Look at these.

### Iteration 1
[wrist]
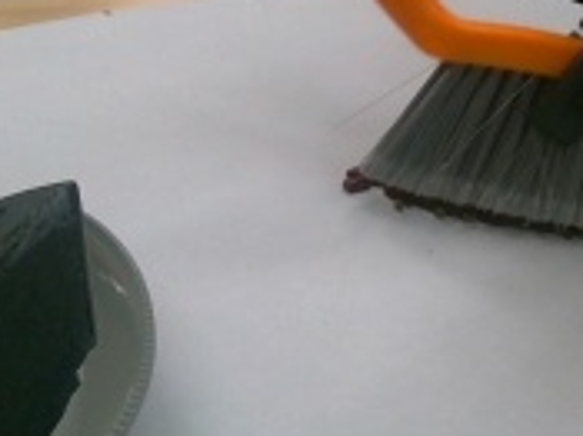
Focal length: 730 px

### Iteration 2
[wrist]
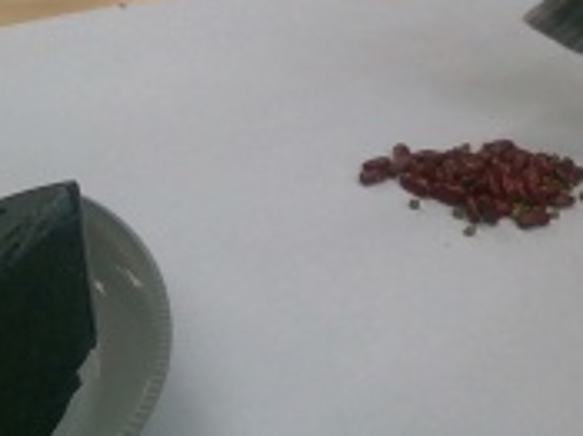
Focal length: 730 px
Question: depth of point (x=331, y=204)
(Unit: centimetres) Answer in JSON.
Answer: {"result_cm": 31.2}

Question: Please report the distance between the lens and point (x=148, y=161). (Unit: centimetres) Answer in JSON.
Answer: {"result_cm": 32.6}

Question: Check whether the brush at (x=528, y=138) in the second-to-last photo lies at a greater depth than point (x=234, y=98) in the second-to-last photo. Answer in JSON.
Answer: {"result": false}

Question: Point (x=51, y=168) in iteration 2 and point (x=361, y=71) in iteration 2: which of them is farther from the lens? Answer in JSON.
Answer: {"result": "point (x=361, y=71) in iteration 2"}

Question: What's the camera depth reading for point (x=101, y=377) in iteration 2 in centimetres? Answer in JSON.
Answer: {"result_cm": 21.0}

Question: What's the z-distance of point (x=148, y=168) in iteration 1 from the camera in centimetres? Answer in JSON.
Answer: {"result_cm": 33.0}

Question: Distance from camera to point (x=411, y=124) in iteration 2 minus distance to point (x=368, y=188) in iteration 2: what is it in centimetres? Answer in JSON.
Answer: {"result_cm": 5.5}

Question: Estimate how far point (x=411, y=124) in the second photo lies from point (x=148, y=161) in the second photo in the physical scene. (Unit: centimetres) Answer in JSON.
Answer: {"result_cm": 14.0}

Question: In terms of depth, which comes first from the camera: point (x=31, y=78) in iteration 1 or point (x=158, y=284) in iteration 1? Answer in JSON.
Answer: {"result": "point (x=158, y=284) in iteration 1"}

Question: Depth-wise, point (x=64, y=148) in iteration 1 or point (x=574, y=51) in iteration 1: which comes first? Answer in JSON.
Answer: {"result": "point (x=574, y=51) in iteration 1"}

